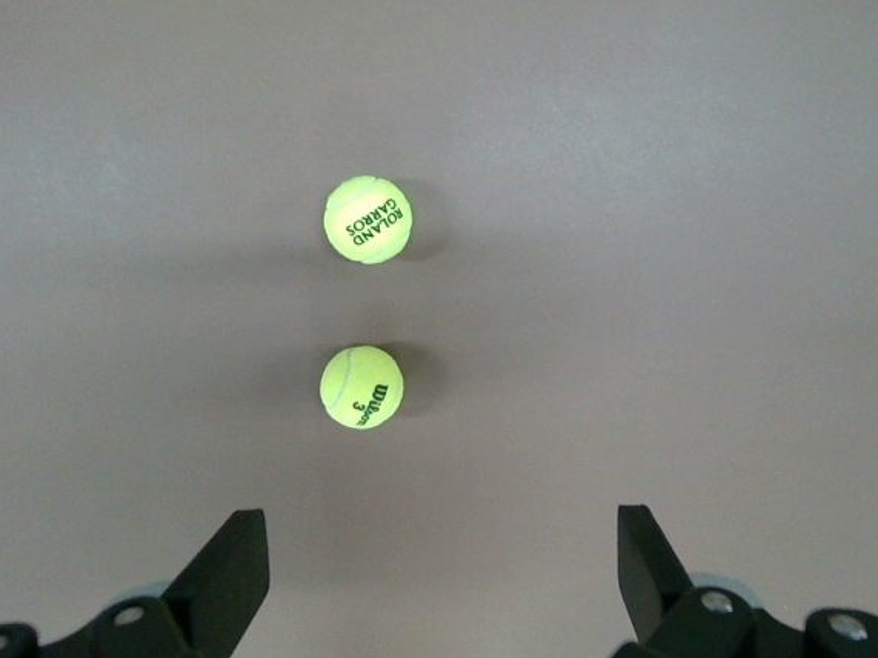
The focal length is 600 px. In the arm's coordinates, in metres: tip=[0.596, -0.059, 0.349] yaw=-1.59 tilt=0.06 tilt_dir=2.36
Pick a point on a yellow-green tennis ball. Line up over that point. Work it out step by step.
Yellow-green tennis ball: at (366, 212)
Spot straight below the gripper: (482, 304)
Gap right in the image ≈ -0.083 m
Gap up in the image ≈ 0.080 m
Image right, in the arm's axes = (cos(yaw), sin(yaw)) = (cos(-1.59), sin(-1.59)) = (-0.019, -1.000)
Image up, in the arm's axes = (-sin(yaw), cos(yaw)) = (1.000, -0.019)
Move = gap right × image right + gap up × image up = -0.083 × (-0.019, -1.000) + 0.080 × (1.000, -0.019) = (0.082, 0.081) m
New position = tip + move = (0.596, -0.059) + (0.082, 0.081) = (0.678, 0.022) m
Distance to move = √(0.082² + 0.081²) = 0.115 m
Lined up to begin with (within 0.02 m)? 0.115 ≥ 0.02, so no
